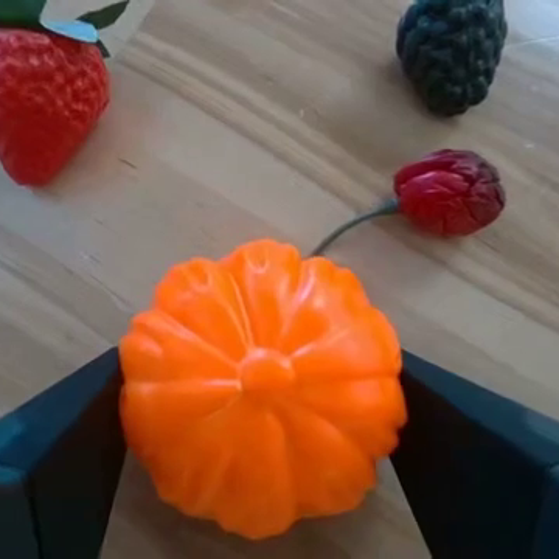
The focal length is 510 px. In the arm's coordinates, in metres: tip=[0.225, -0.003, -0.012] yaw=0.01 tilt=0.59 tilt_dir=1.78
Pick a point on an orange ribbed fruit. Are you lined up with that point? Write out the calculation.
Orange ribbed fruit: at (260, 407)
Going straight down, the gripper lands at: (260, 368)
Error right in the image ≈ 0.001 m
Error up in the image ≈ -0.007 m
Image right, in the arm's axes = (cos(yaw), sin(yaw)) = (cos(0.01), sin(0.01)) = (1.000, 0.010)
Image up, in the arm's axes = (-sin(yaw), cos(yaw)) = (-0.010, 1.000)
Move = error right · image right + error up · image up = 0.001 · (1.000, 0.010) + (-0.007) · (-0.010, 1.000) = (0.001, -0.007) m
Target = tip + move = (0.225, -0.003) + (0.001, -0.007) = (0.226, -0.010) m
Length of the move = √(0.001² + (-0.007)²) = 0.007 m
Lined up (within 0.02 m)? 0.007 < 0.02, so yes
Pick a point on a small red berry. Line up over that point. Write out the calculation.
Small red berry: at (451, 190)
Going straight down, the gripper lands at: (260, 368)
Error right in the image ≈ 0.040 m
Error up in the image ≈ 0.036 m
Image right, in the arm's axes = (cos(yaw), sin(yaw)) = (cos(0.01), sin(0.01)) = (1.000, 0.010)
Image up, in the arm's axes = (-sin(yaw), cos(yaw)) = (-0.010, 1.000)
Move = error right · image right + error up · image up = 0.040 · (1.000, 0.010) + 0.036 · (-0.010, 1.000) = (0.040, 0.036) m
Target = tip + move = (0.225, -0.003) + (0.040, 0.036) = (0.265, 0.033) m
Length of the move = √(0.040² + 0.036²) = 0.054 m
Already lined up (within 0.02 m)? 0.054 ≥ 0.02, so no
